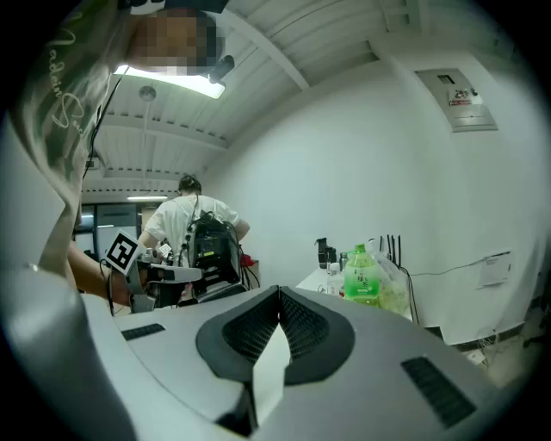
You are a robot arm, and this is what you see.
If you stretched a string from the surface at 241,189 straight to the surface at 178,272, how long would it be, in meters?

1.76

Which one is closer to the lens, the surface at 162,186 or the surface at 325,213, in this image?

surface at 325,213

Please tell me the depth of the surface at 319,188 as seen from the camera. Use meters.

1.12

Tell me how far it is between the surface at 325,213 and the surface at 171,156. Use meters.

3.05

